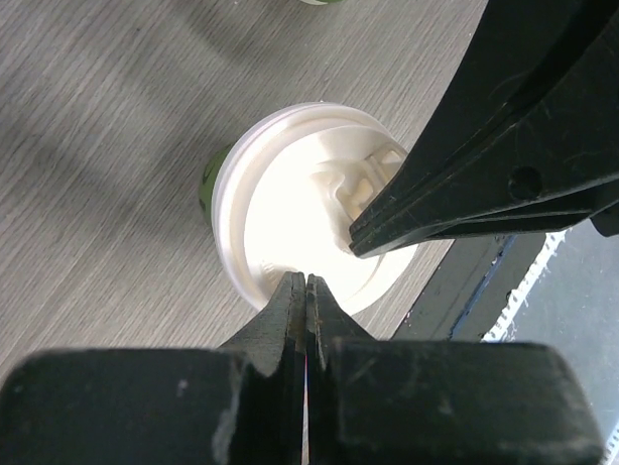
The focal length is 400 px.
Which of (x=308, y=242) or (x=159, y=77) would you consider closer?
(x=308, y=242)

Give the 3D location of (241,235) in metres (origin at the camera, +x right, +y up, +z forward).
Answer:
(-0.023, -0.001, 0.136)

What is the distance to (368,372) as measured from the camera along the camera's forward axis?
3.2 centimetres

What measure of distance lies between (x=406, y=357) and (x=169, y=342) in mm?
246

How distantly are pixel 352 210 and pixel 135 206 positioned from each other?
137mm

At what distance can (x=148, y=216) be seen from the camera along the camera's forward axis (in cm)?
23.2

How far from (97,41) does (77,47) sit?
0.010 metres

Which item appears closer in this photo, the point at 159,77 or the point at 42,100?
the point at 42,100

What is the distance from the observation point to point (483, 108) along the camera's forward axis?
0.314ft

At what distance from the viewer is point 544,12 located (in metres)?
0.073

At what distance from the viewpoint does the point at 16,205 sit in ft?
0.664

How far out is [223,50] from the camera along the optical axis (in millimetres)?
233

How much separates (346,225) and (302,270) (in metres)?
0.025

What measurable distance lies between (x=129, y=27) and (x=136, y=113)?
44 mm

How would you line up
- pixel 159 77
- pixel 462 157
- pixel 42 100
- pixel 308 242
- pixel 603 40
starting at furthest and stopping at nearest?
1. pixel 159 77
2. pixel 42 100
3. pixel 308 242
4. pixel 462 157
5. pixel 603 40

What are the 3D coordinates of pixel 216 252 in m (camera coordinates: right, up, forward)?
(-0.060, -0.013, 0.254)

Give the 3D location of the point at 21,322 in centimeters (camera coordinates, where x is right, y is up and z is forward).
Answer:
(-15.6, -4.9, 21.3)

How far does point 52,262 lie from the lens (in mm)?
215

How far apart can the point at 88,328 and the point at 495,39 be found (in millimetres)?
242

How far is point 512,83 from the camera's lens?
8.6 cm

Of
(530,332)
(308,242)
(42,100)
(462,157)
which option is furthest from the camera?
(530,332)

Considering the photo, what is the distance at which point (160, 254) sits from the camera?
239mm

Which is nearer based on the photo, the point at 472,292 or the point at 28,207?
the point at 28,207
